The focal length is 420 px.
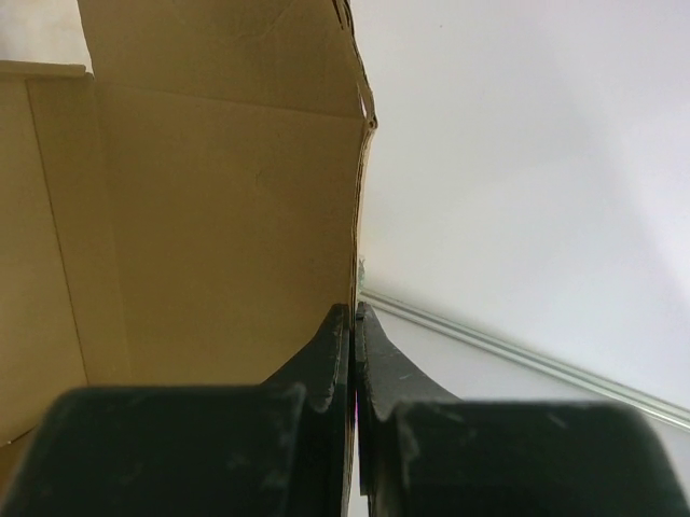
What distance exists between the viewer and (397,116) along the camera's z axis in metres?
0.551

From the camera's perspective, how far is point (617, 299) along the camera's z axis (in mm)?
644

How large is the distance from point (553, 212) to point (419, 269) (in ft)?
1.006

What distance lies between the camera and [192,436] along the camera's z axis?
1.25 inches

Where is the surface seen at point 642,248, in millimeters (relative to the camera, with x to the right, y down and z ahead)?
(381, -14, 545)

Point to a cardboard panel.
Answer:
(216, 215)

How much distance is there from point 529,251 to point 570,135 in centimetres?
22.0

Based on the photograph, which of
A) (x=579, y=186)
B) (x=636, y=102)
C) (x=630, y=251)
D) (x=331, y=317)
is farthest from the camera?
(x=630, y=251)

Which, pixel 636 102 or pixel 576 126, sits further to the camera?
pixel 576 126

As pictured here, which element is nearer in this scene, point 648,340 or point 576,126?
point 576,126

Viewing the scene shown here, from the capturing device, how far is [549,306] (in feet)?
2.407

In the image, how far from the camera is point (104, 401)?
0.034m

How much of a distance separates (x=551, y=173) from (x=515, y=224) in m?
0.109

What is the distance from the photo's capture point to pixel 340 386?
7.9 cm

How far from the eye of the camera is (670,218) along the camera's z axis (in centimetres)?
49.2

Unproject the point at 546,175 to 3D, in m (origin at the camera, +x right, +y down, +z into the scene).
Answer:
(0.243, -0.105, 0.521)

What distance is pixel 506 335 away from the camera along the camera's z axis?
87.9cm

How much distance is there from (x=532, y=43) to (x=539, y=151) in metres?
0.132
